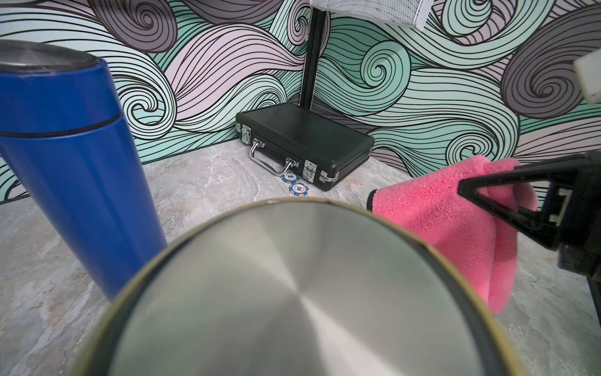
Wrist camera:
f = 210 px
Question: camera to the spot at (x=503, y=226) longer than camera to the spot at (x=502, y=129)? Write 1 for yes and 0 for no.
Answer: 0

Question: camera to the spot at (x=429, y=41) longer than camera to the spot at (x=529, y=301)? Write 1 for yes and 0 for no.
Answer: 1

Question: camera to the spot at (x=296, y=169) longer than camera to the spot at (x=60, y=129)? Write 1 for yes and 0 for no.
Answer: 1

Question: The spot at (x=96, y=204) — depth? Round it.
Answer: 6 inches.

